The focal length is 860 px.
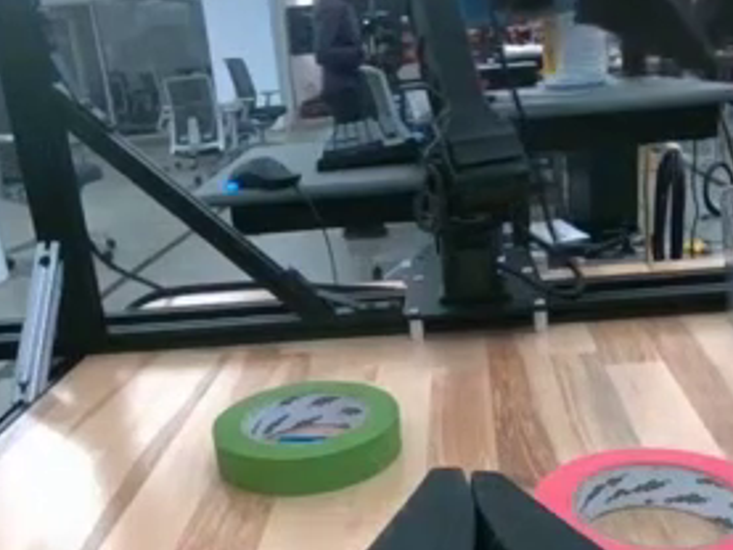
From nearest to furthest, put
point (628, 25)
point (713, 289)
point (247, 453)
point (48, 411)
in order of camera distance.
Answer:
point (628, 25)
point (247, 453)
point (48, 411)
point (713, 289)

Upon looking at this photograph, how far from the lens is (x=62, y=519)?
0.494 m

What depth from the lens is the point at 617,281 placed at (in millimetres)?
781

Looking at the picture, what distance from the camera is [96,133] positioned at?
739 millimetres

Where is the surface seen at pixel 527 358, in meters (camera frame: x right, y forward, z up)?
(0.127, 0.670, -0.066)

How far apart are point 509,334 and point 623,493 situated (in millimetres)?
306

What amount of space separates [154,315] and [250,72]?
4209 millimetres

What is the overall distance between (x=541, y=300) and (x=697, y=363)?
0.157 m

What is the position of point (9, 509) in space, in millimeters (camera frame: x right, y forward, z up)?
(-217, 515, -143)

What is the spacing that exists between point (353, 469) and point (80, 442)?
21.5 centimetres

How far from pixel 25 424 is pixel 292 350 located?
0.741 feet

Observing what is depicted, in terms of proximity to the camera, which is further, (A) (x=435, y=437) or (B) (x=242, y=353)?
(B) (x=242, y=353)

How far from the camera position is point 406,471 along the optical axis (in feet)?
1.673

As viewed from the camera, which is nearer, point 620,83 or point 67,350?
point 67,350

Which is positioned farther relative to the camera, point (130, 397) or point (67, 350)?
point (67, 350)

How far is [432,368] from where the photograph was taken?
67.3cm

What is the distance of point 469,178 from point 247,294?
0.853ft

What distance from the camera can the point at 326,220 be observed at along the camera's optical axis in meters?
1.173

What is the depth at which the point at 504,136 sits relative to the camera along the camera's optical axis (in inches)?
28.49

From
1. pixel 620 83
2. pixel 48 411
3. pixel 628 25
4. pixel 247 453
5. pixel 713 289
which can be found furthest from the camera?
pixel 620 83

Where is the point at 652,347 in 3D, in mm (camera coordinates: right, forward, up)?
(225, 666, -58)

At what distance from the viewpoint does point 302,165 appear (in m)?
1.306

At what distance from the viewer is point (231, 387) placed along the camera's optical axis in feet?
2.229
